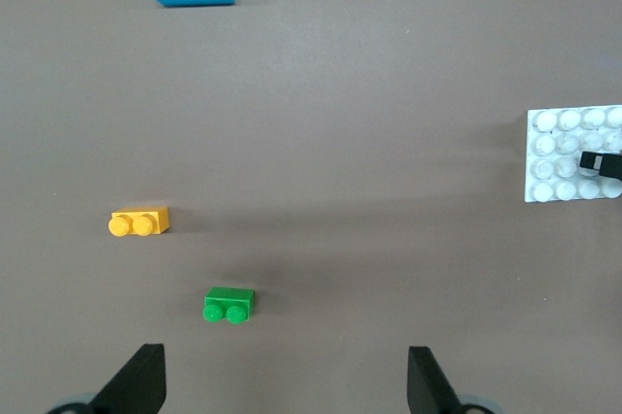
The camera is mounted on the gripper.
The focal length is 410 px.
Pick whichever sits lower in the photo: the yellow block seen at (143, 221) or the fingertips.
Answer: the fingertips
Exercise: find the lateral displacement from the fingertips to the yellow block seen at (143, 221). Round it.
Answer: 8 in left
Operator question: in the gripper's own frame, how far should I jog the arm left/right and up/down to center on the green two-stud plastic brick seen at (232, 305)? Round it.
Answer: 4 in left; 5 in down
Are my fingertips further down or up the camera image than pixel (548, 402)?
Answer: up
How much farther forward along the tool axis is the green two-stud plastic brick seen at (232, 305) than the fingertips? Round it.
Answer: 15 in
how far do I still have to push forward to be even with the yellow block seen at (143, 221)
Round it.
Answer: 15 in
